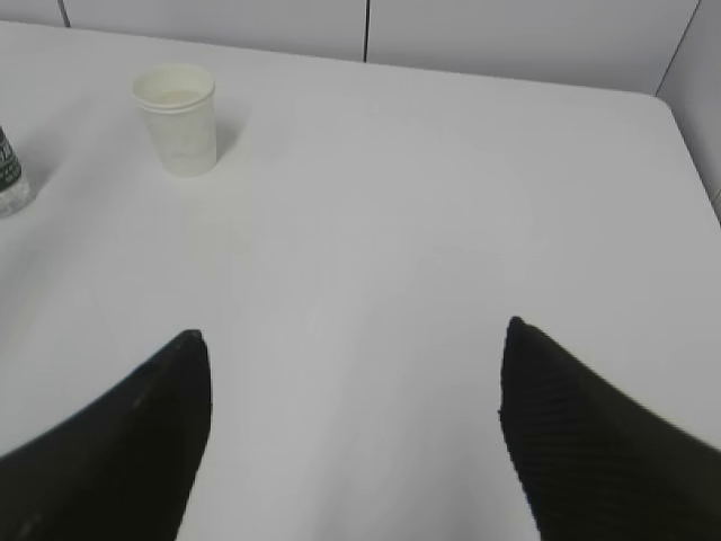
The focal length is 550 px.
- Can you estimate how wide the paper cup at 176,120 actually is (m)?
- 0.059 m
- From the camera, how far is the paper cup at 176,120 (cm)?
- 45.9 cm
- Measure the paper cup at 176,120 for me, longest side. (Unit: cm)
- 9.8 cm
